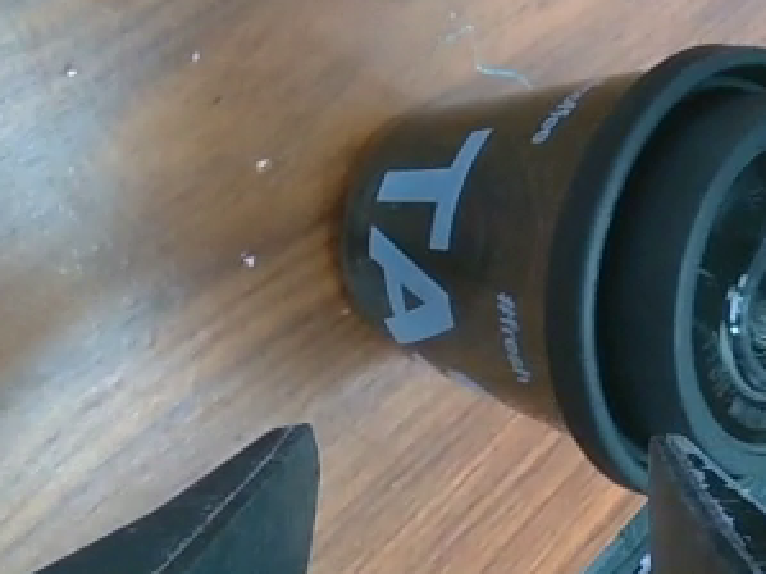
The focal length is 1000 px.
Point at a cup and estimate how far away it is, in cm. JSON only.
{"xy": [639, 254], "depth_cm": 16.7}
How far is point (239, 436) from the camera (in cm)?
23.5
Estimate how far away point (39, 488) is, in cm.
20.4
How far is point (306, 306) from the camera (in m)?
0.244
